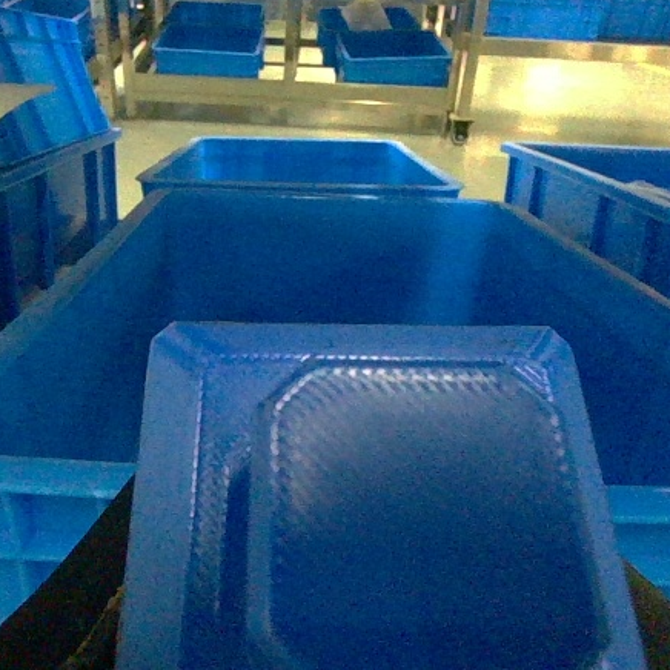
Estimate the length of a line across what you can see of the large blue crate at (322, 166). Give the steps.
Physical span ≈ 32.1 cm
Edge pixels: (156, 165), (435, 168)
Span in pixels = √((435 − 156)² + (168 − 165)²) = 279 px
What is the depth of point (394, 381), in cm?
6.5
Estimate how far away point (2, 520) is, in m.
0.178
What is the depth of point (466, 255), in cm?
56.7
